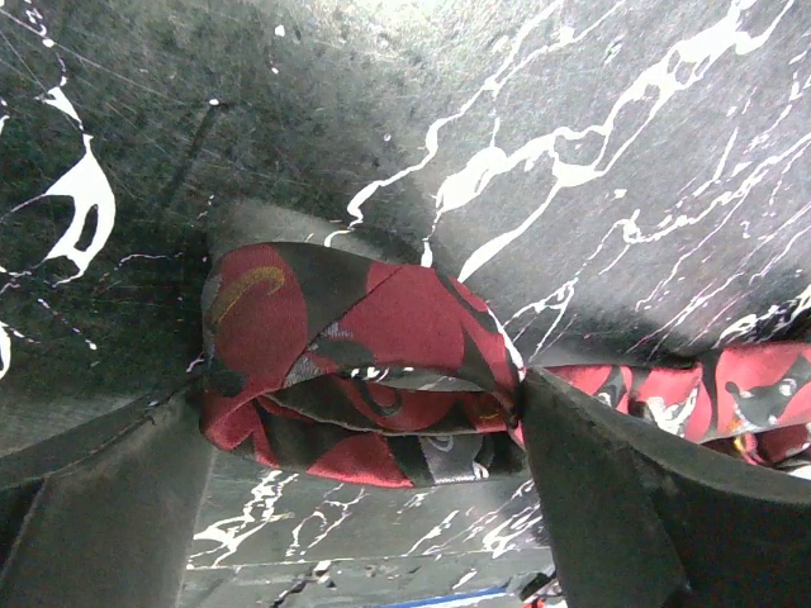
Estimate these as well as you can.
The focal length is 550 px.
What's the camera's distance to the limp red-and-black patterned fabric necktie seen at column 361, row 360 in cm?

approx. 11.0 centimeters

